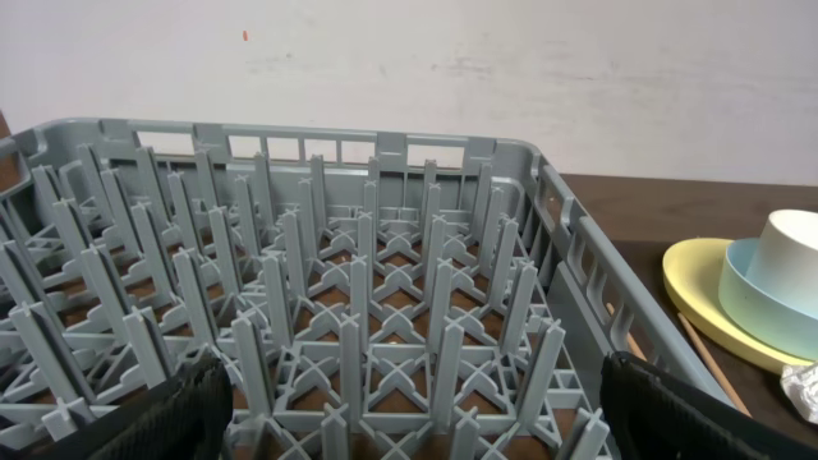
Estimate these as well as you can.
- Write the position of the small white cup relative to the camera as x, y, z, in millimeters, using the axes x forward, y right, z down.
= (314, 283, 30)
